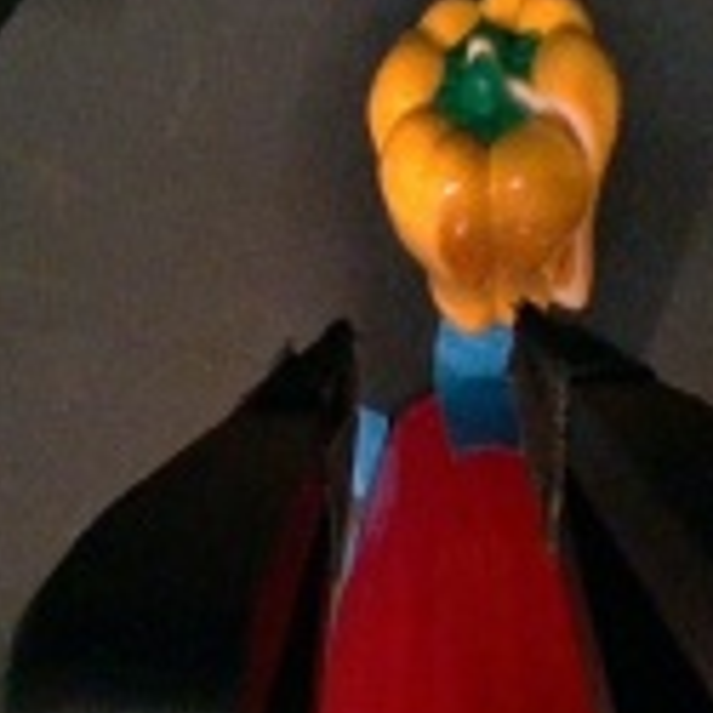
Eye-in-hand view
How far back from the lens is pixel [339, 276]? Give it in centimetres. 23.5 centimetres
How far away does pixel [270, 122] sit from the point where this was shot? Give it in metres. 0.217 metres
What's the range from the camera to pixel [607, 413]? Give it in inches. 4.2 inches
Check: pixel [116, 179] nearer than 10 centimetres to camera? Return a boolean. False
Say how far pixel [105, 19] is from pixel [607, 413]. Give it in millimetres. 148 millimetres
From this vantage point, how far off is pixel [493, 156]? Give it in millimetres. 171 millimetres
